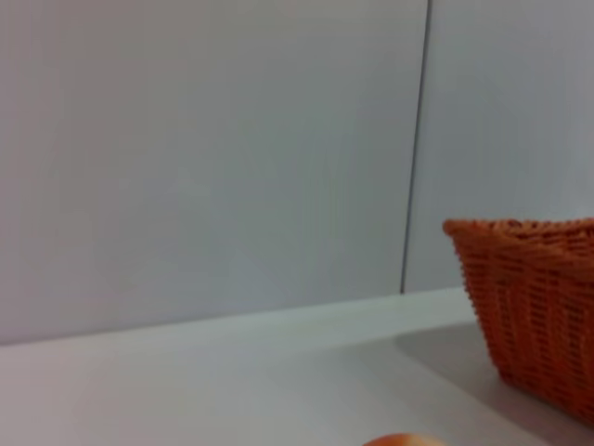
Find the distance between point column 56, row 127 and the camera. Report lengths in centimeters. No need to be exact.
Roughly 45cm from the viewpoint.
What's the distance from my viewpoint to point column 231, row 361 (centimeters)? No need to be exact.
Around 46cm.
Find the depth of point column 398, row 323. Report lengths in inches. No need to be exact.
It's about 22in away.
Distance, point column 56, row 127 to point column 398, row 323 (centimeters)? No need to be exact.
Somewhere around 36cm.
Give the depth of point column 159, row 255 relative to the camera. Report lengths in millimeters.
Around 508mm.
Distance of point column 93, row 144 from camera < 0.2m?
No.
